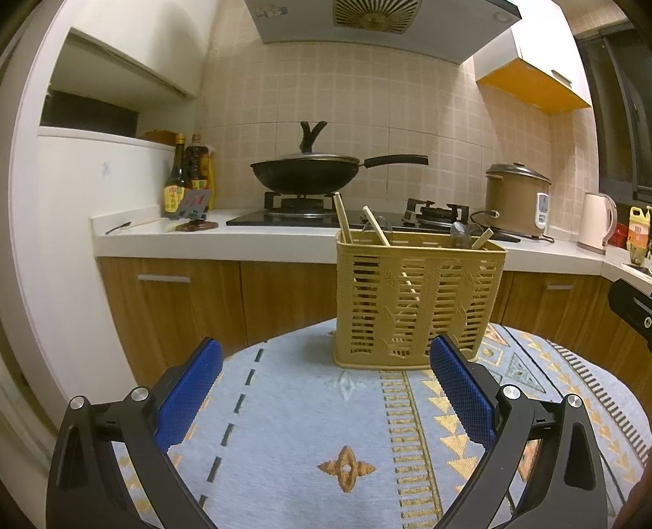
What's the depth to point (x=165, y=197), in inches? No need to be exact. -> 27 in, roughly.
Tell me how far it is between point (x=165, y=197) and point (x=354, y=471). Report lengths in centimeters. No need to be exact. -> approx 84 cm
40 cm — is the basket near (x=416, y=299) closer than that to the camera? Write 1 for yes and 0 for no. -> 1
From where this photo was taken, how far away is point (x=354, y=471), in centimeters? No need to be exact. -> Point (x=354, y=471) sits about 15 cm away.
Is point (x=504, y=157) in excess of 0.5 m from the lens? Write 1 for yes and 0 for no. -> 1
